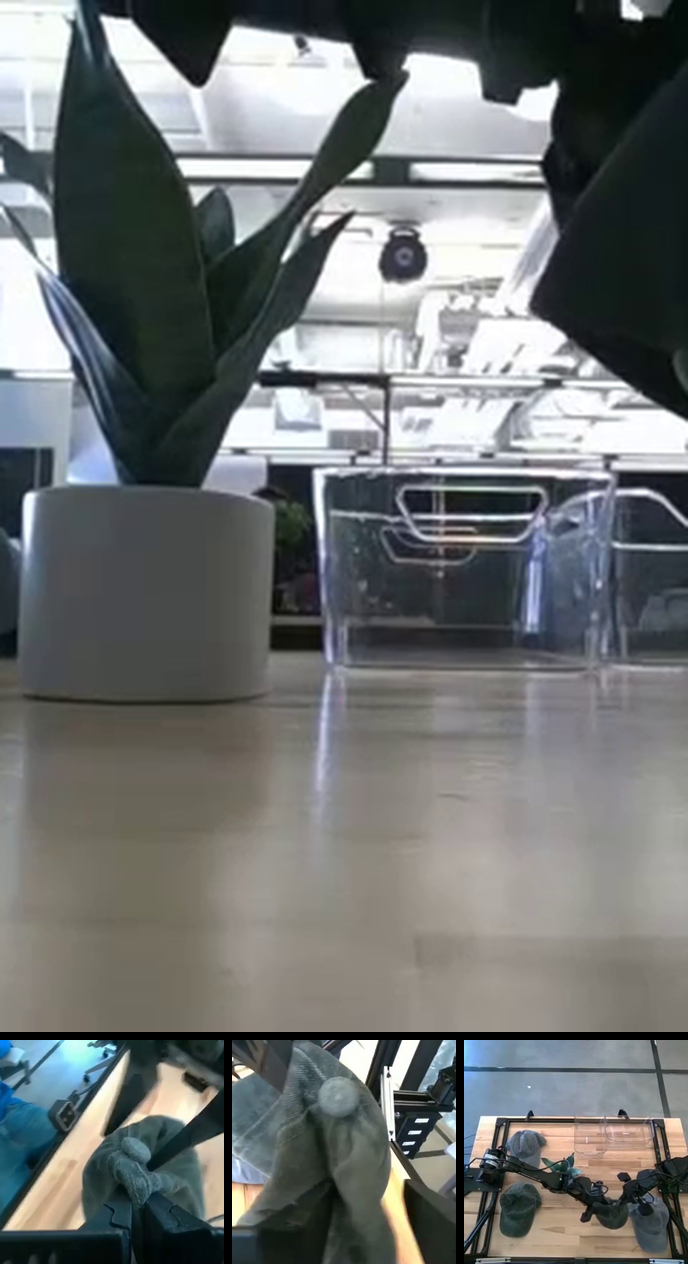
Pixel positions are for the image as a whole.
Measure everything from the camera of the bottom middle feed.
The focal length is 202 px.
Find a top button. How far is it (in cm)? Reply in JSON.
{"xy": [336, 1095], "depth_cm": 8.9}
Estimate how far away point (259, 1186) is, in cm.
28.0
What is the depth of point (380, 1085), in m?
0.441
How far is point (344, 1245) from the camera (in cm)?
9.7
